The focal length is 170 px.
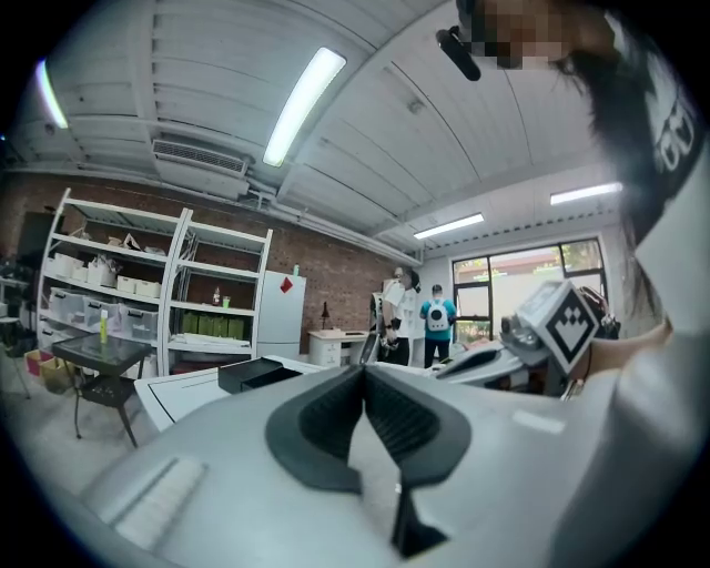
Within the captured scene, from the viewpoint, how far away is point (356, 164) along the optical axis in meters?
1.884

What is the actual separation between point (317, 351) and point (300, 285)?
1.042m

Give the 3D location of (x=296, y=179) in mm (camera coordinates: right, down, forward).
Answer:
(-912, -1530, 2132)

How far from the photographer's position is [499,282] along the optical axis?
3.296m

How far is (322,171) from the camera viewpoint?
2004mm

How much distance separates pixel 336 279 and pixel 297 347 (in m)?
1.572

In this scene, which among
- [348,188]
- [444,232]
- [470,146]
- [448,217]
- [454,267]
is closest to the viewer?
[470,146]

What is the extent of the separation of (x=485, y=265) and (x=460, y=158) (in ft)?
9.812

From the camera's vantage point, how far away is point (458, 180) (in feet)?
6.272

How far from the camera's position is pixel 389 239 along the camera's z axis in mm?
3959

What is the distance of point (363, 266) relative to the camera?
12.101ft

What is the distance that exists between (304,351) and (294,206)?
2.567m

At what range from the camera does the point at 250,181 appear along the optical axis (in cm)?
185.3

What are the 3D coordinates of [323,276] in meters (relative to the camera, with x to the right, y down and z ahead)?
(-0.661, -0.127, 3.043)

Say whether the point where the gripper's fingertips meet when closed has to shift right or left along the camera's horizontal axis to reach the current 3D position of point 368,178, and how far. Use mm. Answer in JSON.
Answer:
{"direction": "right", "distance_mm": 127}

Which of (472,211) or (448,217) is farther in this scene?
(448,217)

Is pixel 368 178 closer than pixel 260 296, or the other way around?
pixel 260 296

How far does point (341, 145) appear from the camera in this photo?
159.8cm

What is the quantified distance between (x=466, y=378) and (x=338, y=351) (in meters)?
2.541

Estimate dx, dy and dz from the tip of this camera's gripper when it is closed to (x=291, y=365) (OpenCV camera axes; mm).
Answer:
(-408, 430, 779)

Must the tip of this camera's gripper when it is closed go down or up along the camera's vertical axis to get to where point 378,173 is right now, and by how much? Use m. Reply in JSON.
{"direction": "up", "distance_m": 1.541}

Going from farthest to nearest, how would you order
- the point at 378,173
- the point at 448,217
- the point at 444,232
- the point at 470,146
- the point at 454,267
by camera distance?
the point at 454,267
the point at 444,232
the point at 448,217
the point at 378,173
the point at 470,146

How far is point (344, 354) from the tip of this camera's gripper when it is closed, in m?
3.277

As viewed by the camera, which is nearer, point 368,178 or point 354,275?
point 368,178

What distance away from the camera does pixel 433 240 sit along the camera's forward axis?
12.850 feet

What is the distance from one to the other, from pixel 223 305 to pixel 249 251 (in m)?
0.985

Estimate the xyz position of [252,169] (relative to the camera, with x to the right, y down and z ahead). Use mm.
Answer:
(-1500, -1612, 1846)
